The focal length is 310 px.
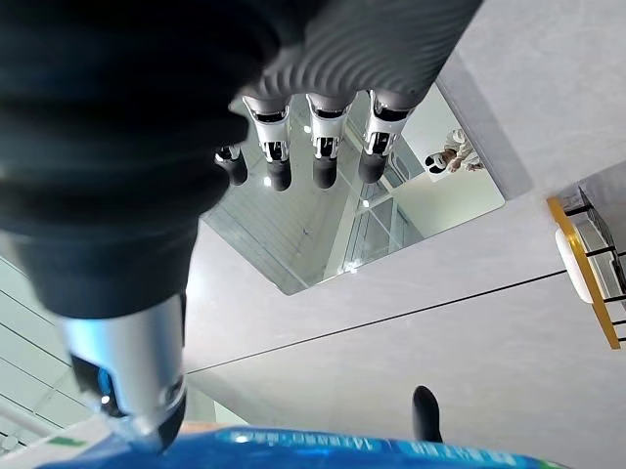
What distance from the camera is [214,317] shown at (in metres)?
1.21

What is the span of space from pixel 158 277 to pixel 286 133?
0.382ft

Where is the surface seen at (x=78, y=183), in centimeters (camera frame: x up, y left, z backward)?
(1.0, 3.3, -4.6)

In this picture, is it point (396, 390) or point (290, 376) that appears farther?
point (290, 376)

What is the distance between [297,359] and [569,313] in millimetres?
852

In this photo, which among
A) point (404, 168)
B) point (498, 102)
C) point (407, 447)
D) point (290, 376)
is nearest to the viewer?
point (407, 447)

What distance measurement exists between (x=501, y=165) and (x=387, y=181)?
187mm

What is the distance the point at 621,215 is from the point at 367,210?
1.378 ft

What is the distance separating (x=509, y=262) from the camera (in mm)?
633

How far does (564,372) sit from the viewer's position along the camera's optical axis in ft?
2.53

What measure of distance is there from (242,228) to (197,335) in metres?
0.79

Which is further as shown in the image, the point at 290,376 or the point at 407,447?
the point at 290,376

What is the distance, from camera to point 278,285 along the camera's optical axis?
931 millimetres

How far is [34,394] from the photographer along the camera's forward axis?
130.1 centimetres

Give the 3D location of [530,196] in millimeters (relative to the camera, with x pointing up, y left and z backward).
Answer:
(94, -407, -541)

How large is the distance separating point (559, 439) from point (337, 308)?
32.61 inches

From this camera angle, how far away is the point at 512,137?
19.44 inches

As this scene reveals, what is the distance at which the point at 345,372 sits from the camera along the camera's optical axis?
45.21 inches

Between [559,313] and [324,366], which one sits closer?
[559,313]

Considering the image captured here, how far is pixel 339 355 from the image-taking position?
42.52 inches

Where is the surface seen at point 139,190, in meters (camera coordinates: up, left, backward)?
(0.010, 0.027, -0.051)

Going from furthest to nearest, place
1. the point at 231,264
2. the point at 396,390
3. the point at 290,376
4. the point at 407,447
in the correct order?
the point at 290,376 > the point at 396,390 > the point at 231,264 > the point at 407,447

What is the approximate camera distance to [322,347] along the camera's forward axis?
1086mm
